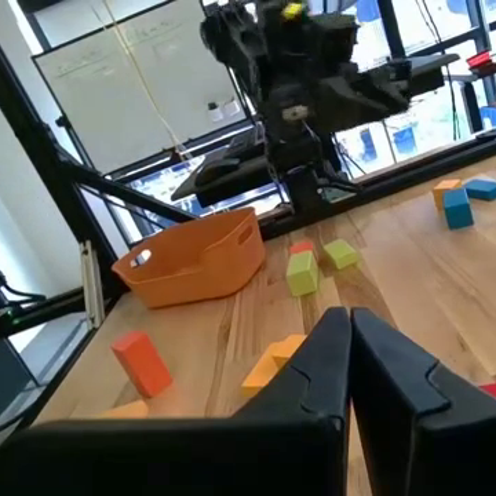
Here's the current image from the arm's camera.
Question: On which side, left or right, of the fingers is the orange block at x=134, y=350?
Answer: left

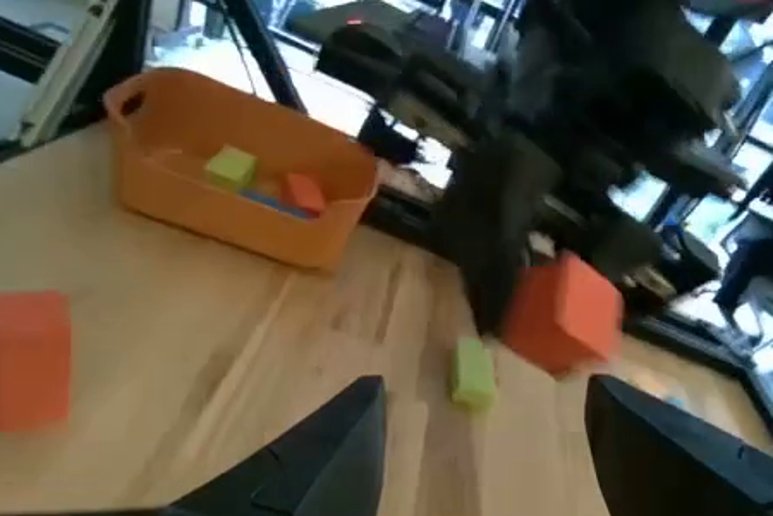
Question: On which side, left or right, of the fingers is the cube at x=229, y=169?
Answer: left

